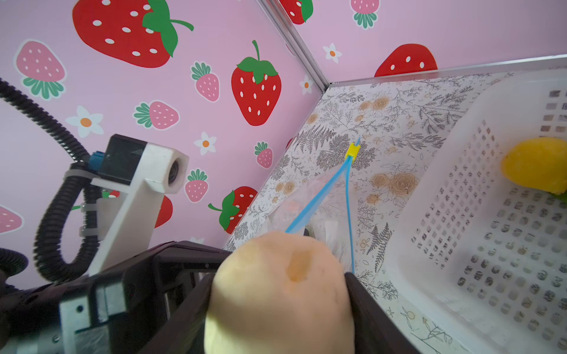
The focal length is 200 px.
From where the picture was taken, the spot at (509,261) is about 8.9 inches away.
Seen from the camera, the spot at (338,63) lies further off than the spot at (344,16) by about 5.1 inches.
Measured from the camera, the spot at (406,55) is 18.4 inches away.
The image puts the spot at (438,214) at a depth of 9.3 inches.
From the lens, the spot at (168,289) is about 5.0 inches away.
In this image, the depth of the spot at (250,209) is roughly 24.8 inches.
